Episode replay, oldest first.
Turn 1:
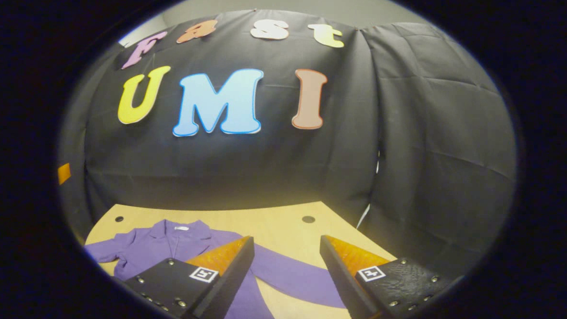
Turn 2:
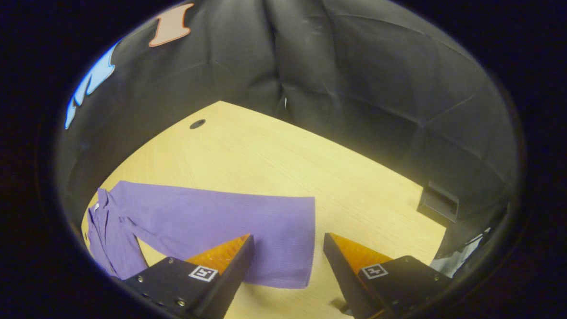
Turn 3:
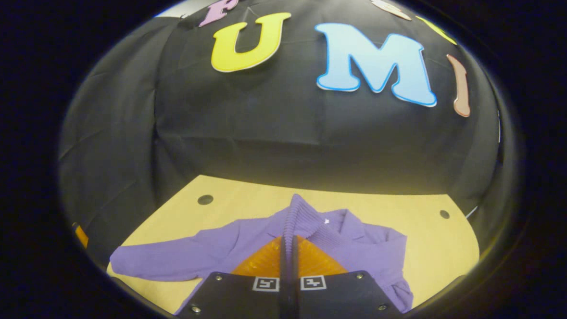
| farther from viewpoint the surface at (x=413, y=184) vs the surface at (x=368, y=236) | The surface at (x=413, y=184) |
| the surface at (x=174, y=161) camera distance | 68cm |
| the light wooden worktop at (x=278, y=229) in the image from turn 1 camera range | 49cm |
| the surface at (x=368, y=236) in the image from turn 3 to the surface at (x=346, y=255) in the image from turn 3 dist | 9cm |
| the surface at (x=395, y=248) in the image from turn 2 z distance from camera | 12cm |
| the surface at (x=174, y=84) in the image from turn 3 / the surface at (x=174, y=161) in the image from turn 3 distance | 45cm |
